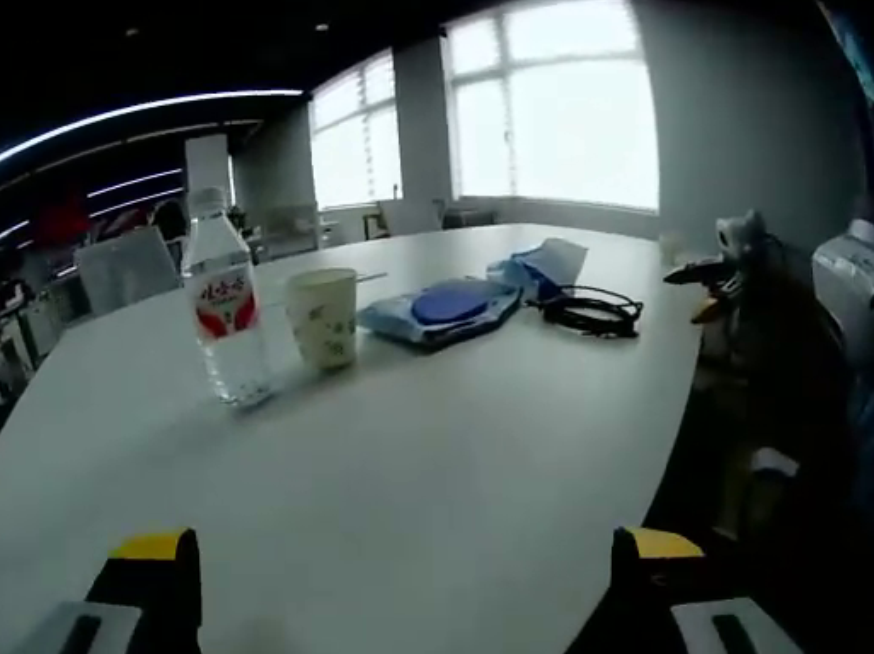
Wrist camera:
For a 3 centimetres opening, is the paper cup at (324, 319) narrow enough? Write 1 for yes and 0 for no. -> 0
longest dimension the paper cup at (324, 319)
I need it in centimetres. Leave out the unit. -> 9.7
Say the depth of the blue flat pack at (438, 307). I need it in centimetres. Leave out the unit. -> 42.9
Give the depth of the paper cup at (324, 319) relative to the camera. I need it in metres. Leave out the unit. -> 0.302
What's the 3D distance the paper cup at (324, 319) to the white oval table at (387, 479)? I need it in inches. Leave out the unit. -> 6.3
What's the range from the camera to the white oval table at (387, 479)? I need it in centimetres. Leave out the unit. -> 19.9
